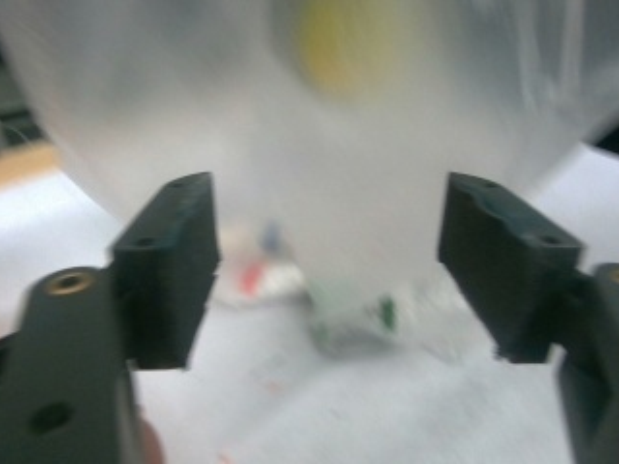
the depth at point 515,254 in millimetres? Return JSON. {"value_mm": 81}
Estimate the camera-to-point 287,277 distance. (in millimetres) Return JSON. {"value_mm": 283}
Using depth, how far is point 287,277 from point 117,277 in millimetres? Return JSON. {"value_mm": 209}
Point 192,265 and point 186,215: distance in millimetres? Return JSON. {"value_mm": 11}
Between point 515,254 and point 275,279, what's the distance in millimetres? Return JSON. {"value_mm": 211}
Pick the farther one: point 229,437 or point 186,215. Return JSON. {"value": "point 229,437"}
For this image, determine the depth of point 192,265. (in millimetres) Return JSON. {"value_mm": 88}
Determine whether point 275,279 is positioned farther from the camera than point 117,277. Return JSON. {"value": true}
